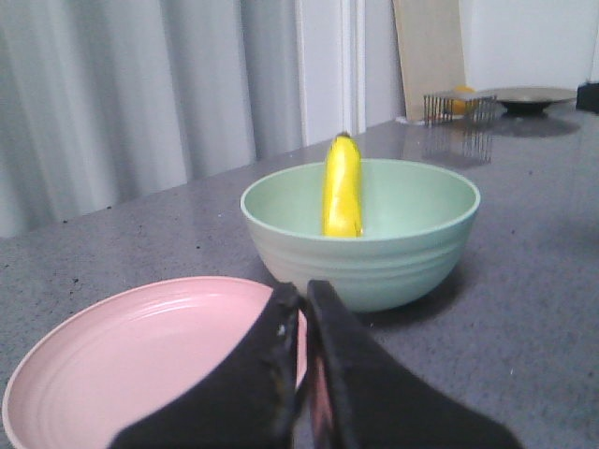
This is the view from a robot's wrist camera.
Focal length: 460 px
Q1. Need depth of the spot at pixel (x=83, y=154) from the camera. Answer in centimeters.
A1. approx. 66.5 cm

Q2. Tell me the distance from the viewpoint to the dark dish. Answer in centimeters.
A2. approx. 107.8 cm

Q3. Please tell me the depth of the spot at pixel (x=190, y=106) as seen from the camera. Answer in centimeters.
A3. approx. 76.3 cm

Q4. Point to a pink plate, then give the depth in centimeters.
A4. (x=123, y=366), 34.3 cm

